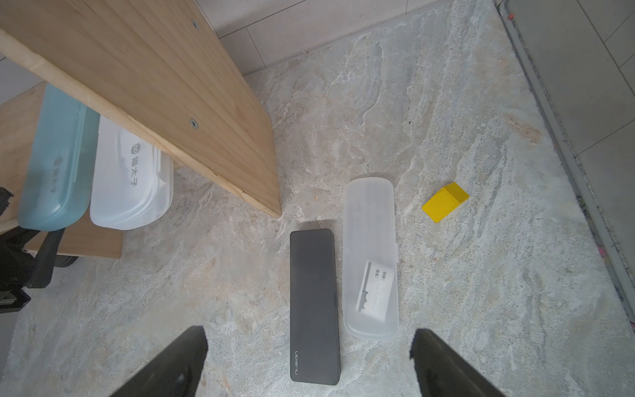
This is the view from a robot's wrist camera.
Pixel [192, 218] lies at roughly 45.9 cm from the camera.
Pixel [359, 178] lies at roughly 35.8 cm from the camera.
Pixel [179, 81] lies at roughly 20.7 cm from the camera.
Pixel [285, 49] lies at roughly 48.6 cm from the camera.
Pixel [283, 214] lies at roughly 40.1 cm from the camera.
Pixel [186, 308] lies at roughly 41.3 cm from the camera.
